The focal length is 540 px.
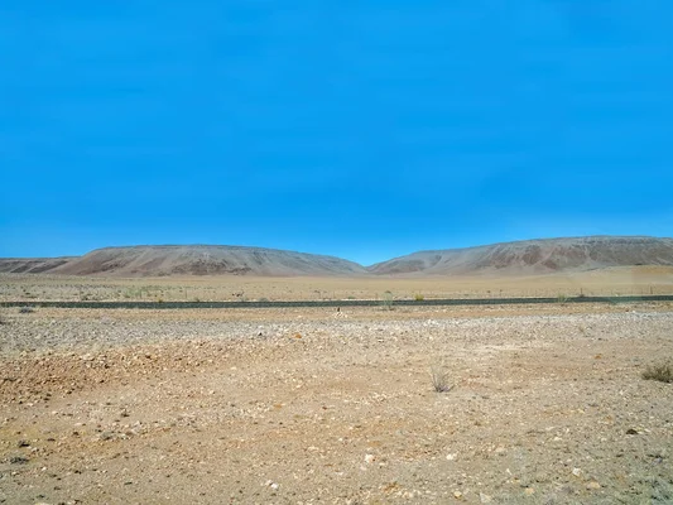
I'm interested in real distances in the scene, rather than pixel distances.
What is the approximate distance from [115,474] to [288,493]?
1916 mm

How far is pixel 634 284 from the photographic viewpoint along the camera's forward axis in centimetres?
6936

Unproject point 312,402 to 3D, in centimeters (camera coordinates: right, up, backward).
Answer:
(-38, -235, -841)

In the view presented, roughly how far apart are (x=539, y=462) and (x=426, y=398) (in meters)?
2.96

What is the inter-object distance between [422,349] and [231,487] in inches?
365

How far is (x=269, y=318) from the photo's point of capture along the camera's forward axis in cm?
2476

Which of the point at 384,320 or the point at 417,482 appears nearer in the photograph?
the point at 417,482

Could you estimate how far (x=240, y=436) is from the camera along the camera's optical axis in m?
6.78

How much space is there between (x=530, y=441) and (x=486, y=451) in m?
0.66

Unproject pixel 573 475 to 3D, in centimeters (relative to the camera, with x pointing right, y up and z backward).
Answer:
(235, -221, -535)

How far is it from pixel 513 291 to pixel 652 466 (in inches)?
2317

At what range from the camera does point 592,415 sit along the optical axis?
7317mm

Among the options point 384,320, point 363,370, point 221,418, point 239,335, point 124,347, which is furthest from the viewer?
point 384,320

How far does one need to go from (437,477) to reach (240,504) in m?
1.94

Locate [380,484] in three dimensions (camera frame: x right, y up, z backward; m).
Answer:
(0.43, -2.26, -5.25)

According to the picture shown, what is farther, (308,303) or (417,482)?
(308,303)

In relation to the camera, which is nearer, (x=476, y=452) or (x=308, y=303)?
(x=476, y=452)

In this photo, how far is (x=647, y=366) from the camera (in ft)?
35.3

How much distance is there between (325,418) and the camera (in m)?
7.50

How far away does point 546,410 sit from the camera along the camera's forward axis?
766 centimetres

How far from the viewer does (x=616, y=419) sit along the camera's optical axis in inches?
280

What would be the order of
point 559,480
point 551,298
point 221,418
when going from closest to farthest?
1. point 559,480
2. point 221,418
3. point 551,298

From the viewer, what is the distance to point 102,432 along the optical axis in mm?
6918
